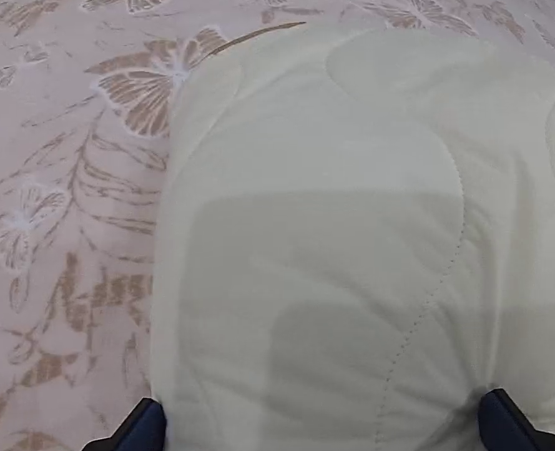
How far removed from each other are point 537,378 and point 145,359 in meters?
0.173

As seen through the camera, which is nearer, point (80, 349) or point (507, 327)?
point (507, 327)

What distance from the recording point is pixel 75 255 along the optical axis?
0.204 metres

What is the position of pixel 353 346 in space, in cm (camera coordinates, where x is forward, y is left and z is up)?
(10.5, -2.2, -3.5)

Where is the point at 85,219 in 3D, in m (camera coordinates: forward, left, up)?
(0.216, 0.118, 0.007)

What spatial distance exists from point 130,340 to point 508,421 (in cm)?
17.2

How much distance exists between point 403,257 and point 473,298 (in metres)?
0.027

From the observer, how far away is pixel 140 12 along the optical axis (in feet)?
1.120

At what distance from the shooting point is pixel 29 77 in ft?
0.933

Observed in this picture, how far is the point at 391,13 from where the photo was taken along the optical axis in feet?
1.219

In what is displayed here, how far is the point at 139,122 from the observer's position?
259 millimetres

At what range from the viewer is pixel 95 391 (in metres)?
0.165

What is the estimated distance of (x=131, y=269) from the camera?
0.662ft

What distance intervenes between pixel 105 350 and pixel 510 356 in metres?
0.183

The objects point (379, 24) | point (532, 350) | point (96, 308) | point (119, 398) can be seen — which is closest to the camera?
point (532, 350)

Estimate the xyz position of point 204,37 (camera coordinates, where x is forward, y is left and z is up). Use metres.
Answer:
(0.318, 0.069, 0.173)

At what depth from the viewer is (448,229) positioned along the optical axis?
0.386 feet

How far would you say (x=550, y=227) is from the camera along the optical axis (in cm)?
11.7

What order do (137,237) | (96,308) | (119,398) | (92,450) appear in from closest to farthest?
(92,450), (119,398), (96,308), (137,237)

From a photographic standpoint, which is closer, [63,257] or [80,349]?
[80,349]

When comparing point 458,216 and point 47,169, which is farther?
point 47,169

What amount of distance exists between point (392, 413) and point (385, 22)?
0.385 meters

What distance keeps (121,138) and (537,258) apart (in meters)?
0.254
